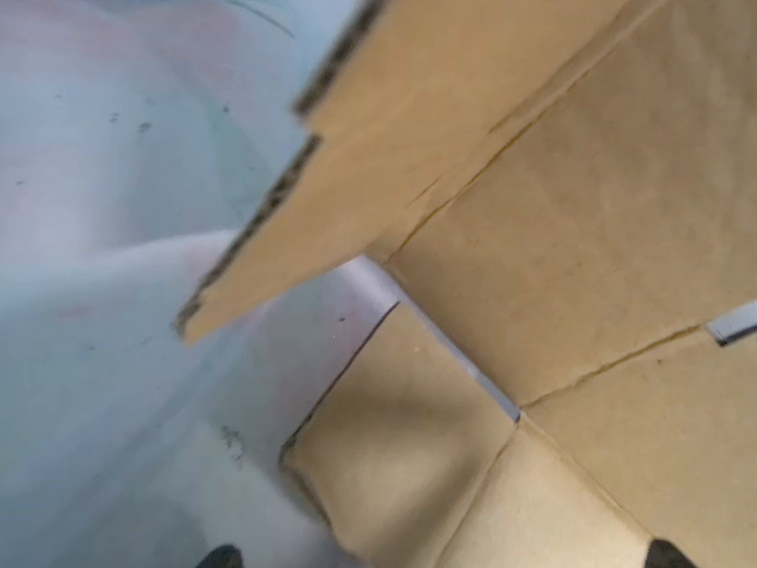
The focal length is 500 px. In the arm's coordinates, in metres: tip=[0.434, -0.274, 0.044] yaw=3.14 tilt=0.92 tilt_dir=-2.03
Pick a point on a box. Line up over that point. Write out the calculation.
Box: pixel (728, 30)
Where the gripper would land: (375, 547)
Gap right in the image: about 0.014 m
Gap up in the image: about 0.073 m
Image right, in the arm's axes = (cos(yaw), sin(yaw)) = (cos(3.14), sin(3.14)) = (-1.000, 0.002)
Image up, in the arm's axes = (-sin(yaw), cos(yaw)) = (-0.002, -1.000)
Move = gap right * image right + gap up * image up = 0.014 * (-1.000, 0.002) + 0.073 * (-0.002, -1.000) = (-0.014, -0.073) m
New position = tip + move = (0.434, -0.274) + (-0.014, -0.073) = (0.420, -0.347) m
Length of the move = sqrt((-0.014)^2 + (-0.073)^2) = 0.074 m
Lined up already (within 0.02 m)? 0.074 >= 0.02, so no
